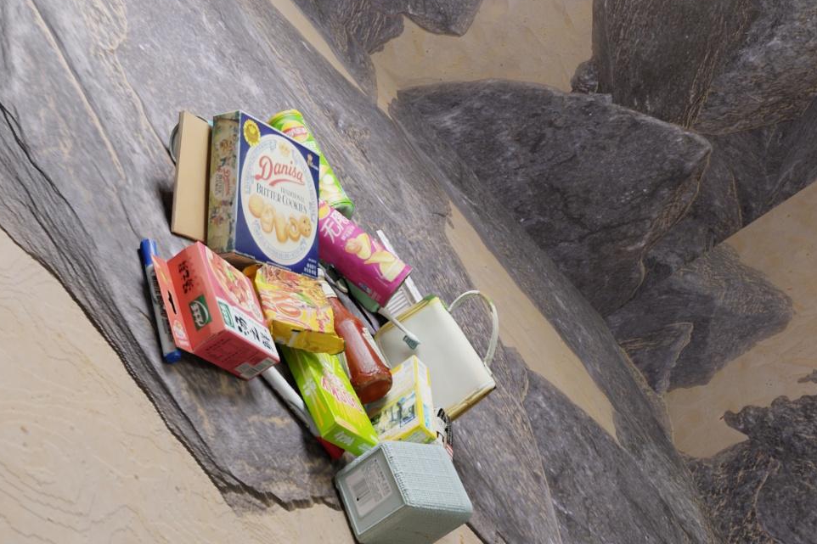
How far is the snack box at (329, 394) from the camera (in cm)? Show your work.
Edge pixels: (307, 352), (359, 456)
True size across the view ≈ 13.0 cm
Size in pixels = sqrt((359 - 307)^2 + (456 - 352)^2) = 116 px
Focal length ≈ 780 px
Depth = focal length * true size / size in pixels = 780 * 13.0 / 116 = 87.4 cm
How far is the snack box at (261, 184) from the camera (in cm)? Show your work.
Edge pixels: (240, 110), (240, 267)
True size across the view ≈ 19.8 cm
Size in pixels = 267 - 110 = 157 px
Depth = focal length * true size / size in pixels = 780 * 19.8 / 157 = 98.4 cm
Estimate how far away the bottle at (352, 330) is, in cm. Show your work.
Edge pixels: (320, 267), (380, 399)
True size across the view ≈ 18.7 cm
Size in pixels = sqrt((380 - 320)^2 + (399 - 267)^2) = 145 px
Depth = focal length * true size / size in pixels = 780 * 18.7 / 145 = 100.6 cm
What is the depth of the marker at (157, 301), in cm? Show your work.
Edge pixels: (144, 239), (174, 362)
True size across the view ≈ 12.3 cm
Size in pixels = sqrt((174 - 144)^2 + (362 - 239)^2) = 127 px
Depth = focal length * true size / size in pixels = 780 * 12.3 / 127 = 75.5 cm
